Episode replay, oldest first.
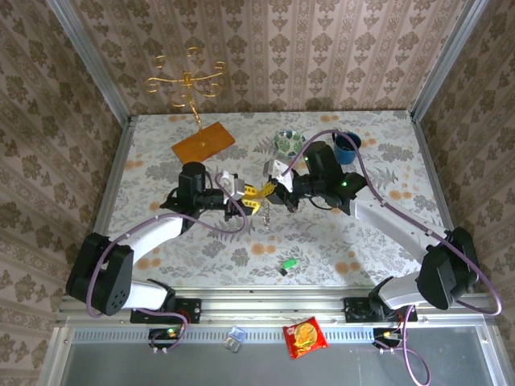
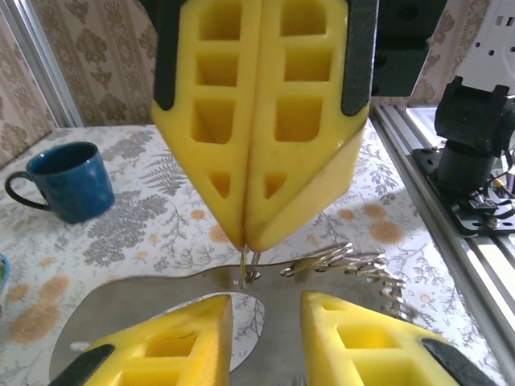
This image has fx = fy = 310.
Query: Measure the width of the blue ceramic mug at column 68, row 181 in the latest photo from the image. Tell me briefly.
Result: About 11.9 cm.
